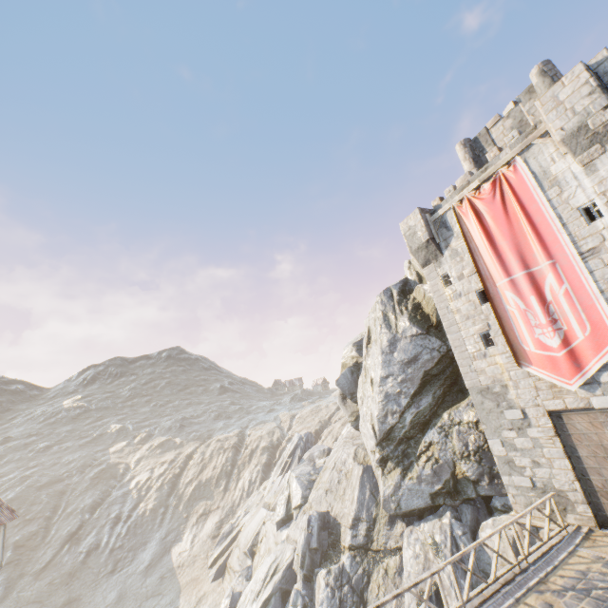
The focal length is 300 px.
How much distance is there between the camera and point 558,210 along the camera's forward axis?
11.1 m

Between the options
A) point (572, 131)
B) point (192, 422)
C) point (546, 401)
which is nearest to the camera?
point (572, 131)

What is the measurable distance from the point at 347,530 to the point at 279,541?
31.4 ft

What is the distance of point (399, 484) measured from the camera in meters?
18.2

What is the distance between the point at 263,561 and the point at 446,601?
83.2 feet

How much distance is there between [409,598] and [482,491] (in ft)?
22.3

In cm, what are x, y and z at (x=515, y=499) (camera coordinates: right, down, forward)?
(900, 831, 1294)

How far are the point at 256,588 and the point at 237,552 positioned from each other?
1012 cm

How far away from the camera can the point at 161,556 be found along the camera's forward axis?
36.2 meters

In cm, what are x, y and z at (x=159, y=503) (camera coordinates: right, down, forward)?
(-2127, 2935, 4462)

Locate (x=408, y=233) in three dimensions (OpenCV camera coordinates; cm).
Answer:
(582, -392, 1684)

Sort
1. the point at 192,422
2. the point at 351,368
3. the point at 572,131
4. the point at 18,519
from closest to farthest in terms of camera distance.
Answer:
1. the point at 572,131
2. the point at 351,368
3. the point at 18,519
4. the point at 192,422

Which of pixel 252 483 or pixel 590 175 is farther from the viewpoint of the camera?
pixel 252 483

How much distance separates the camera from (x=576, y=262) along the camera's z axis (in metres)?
10.7

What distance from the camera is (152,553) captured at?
3675 cm

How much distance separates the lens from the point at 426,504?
676 inches

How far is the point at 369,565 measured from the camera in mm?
18938

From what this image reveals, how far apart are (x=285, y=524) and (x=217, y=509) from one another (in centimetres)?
1872

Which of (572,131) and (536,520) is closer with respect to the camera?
(572,131)

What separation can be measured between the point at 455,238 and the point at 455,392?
8.72 metres

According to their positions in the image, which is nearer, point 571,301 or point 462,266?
point 571,301

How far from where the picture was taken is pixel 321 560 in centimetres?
2184

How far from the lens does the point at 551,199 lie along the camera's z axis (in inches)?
446
